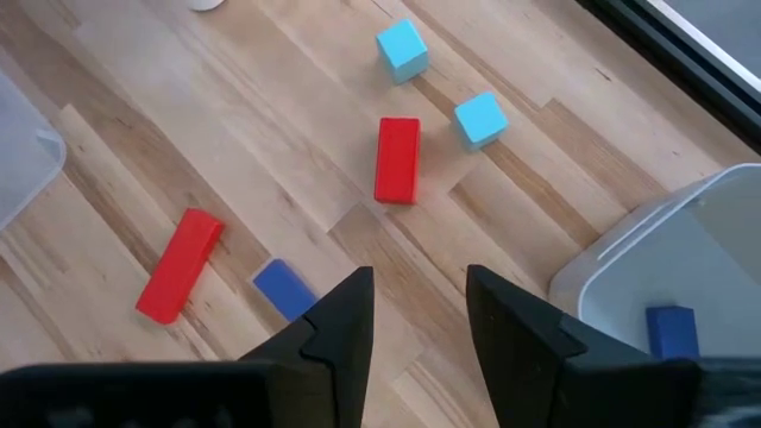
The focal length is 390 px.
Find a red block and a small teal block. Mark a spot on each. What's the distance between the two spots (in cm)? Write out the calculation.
Red block: pixel (164, 295), depth ~ 30.1 cm
Small teal block: pixel (402, 49), depth ~ 28.8 cm
Difference across the image ~ 26.5 cm
Depth difference = 30.1 - 28.8 = 1.3 cm
Total distance = sqrt(difference across the image**2 + depth difference**2) = sqrt(26.5**2 + 1.3**2) = 26.5 cm
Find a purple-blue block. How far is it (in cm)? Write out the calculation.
Position in the image: (278, 281)
Opposite edges: (271, 302), (297, 278)
Apparent size = sqrt((297 - 271)**2 + (302 - 278)**2) = 35 px
True size ~ 2.7 cm
Distance from the camera = focal length * true size / apparent size = 390 * 2.7 / 35 = 30.1 cm
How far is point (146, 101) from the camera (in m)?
0.335
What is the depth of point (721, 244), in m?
0.281
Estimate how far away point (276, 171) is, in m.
0.319
